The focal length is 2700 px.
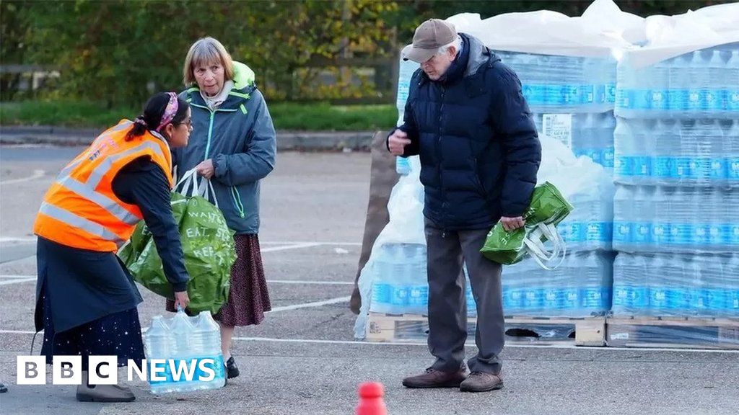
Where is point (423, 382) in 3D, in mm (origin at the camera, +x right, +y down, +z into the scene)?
(266, 865, 13328)

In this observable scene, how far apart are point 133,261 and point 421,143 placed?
154cm

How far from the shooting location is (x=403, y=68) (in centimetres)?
1609

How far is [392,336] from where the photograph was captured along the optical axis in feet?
51.4

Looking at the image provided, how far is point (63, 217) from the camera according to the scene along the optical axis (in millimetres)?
12117

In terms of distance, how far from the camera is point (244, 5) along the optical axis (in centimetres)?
4537

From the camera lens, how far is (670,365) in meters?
14.3

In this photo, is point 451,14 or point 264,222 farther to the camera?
point 451,14

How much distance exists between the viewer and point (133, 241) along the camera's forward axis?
1290cm

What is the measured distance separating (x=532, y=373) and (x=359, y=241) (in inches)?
410

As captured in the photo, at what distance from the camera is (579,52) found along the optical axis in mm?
15594

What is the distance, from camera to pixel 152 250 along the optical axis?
12.7 meters

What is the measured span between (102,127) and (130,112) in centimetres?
145

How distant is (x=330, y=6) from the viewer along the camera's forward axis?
4666 cm

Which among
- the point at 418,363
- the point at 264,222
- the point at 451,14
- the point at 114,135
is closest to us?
the point at 114,135

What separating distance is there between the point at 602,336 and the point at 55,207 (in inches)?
168

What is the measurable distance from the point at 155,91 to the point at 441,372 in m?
35.1

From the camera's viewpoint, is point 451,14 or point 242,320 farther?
point 451,14

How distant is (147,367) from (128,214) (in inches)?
35.5

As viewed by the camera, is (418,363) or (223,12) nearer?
(418,363)

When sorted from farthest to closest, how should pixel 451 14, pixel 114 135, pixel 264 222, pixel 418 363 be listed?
1. pixel 451 14
2. pixel 264 222
3. pixel 418 363
4. pixel 114 135

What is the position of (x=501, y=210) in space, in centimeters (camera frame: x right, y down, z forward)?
(64, 2, 1293)

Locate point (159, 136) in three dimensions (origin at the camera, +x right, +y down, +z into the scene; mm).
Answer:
(-951, -322, 12227)
